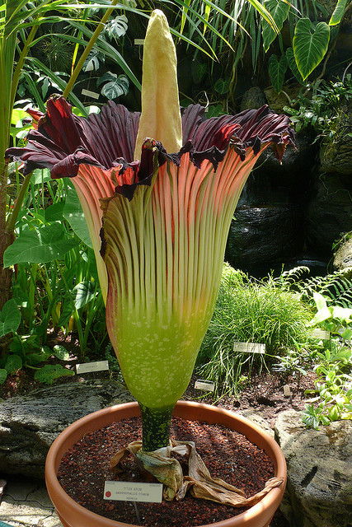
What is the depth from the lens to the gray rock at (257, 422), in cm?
195.6
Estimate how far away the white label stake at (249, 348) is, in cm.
227.0
